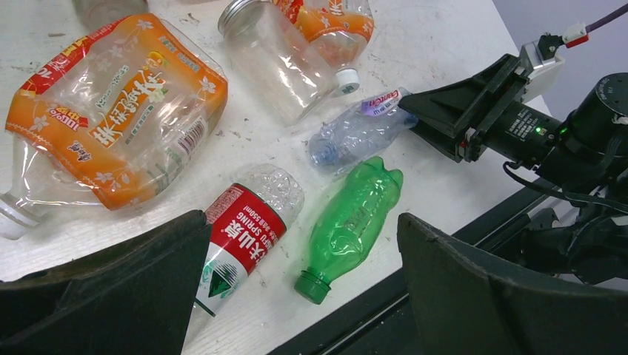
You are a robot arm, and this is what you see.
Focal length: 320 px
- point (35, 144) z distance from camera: 219mm.
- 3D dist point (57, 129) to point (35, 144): 17mm.
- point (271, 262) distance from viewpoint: 320mm.
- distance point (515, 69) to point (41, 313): 402mm.
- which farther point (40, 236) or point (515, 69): Point (515, 69).
